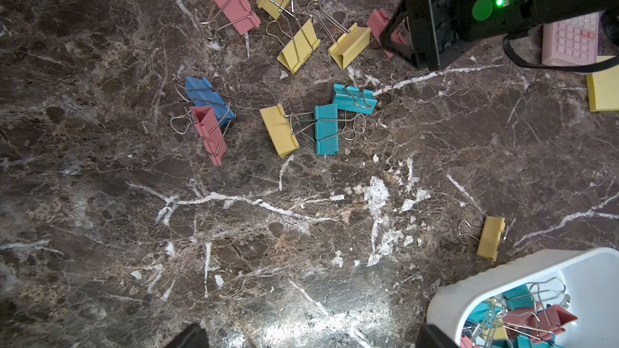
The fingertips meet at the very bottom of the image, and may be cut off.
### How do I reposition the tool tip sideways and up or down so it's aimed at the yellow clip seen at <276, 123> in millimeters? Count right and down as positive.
(-38, -48)

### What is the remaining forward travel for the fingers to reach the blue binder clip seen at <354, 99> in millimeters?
230

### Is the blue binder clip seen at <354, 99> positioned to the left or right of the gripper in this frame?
right

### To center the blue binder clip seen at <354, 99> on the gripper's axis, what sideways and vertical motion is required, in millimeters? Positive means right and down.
(50, -70)

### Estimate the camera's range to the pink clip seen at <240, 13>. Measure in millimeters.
246

